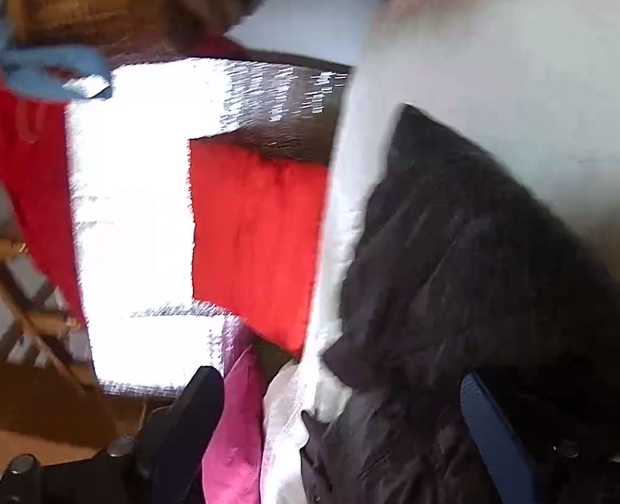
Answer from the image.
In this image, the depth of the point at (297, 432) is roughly 0.606 meters.
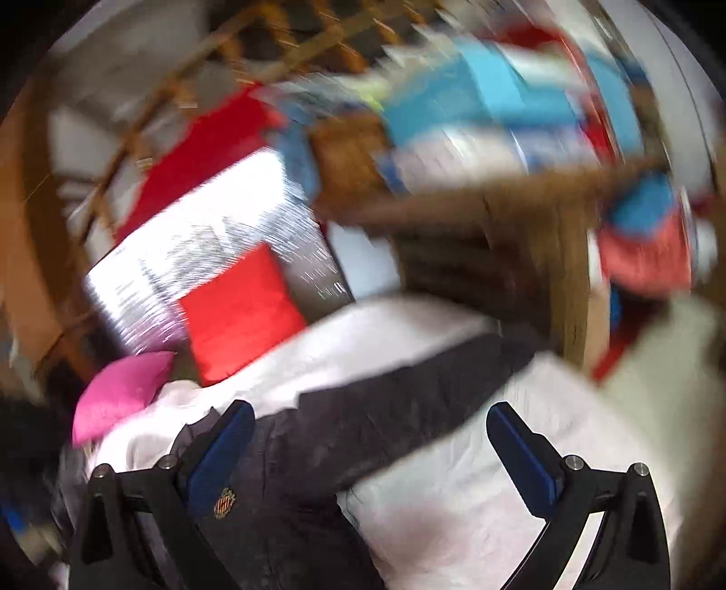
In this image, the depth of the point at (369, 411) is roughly 0.323 meters.
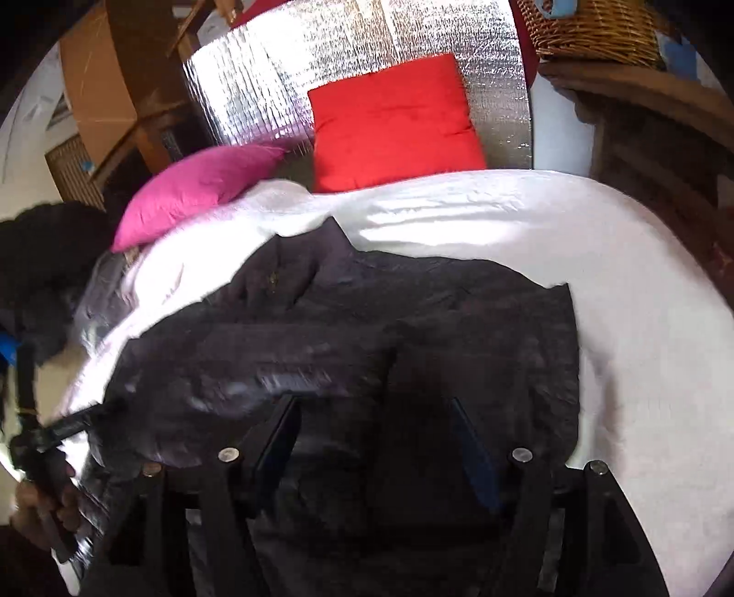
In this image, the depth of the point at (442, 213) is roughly 0.343 meters.
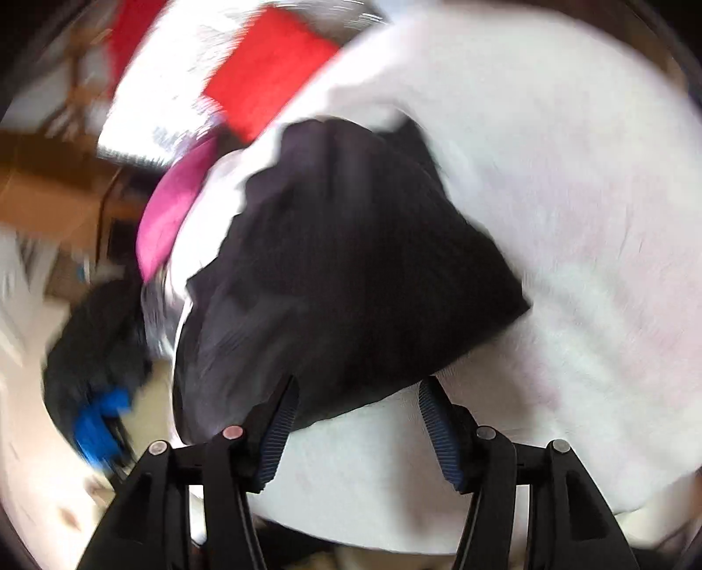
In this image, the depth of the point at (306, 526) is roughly 0.218 meters.
